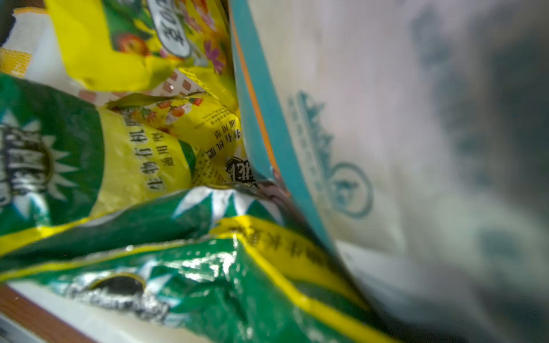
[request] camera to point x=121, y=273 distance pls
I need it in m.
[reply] 0.062 m
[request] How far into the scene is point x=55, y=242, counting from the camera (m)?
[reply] 0.063 m
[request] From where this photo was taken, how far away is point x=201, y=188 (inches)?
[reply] 2.9 in
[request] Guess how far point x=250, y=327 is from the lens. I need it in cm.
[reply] 5.7 cm
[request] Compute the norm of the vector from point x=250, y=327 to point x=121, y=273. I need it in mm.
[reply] 44 mm
